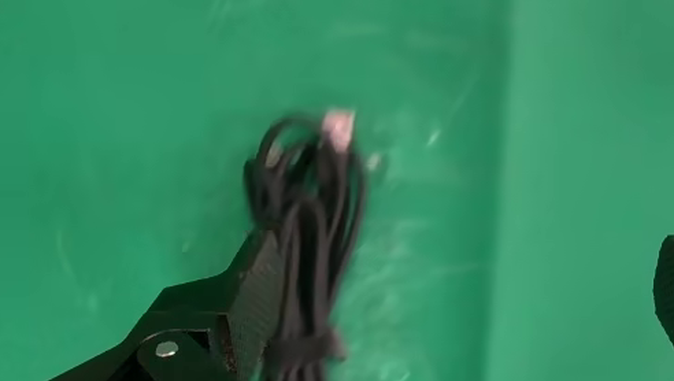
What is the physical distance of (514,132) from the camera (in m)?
0.235

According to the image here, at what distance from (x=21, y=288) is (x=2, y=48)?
9.5 cm

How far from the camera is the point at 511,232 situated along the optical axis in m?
0.238

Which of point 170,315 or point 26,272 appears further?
point 26,272

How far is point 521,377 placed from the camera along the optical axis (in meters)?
0.243

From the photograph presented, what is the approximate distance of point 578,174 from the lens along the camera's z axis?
233mm

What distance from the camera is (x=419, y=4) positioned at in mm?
236

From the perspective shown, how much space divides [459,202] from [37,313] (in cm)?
17.8

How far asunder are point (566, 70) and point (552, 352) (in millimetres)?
118

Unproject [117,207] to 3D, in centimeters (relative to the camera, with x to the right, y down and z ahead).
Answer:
(-8.6, 0.7, 25.5)

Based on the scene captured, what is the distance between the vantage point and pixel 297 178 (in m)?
0.241

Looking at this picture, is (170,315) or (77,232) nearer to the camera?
(170,315)

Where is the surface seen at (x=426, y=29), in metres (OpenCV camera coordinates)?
(0.036, -0.064, 0.237)

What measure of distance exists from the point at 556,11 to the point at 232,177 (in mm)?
146

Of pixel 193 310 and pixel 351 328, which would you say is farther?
pixel 351 328

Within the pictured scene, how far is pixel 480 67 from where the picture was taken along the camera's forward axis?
23.5 centimetres

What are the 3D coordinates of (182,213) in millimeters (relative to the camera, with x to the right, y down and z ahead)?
(-60, 9, 252)

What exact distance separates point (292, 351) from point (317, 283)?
29 millimetres

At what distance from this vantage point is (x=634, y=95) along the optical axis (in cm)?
22.9

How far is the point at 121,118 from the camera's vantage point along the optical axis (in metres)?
0.253

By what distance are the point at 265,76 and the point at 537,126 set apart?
4.36 inches
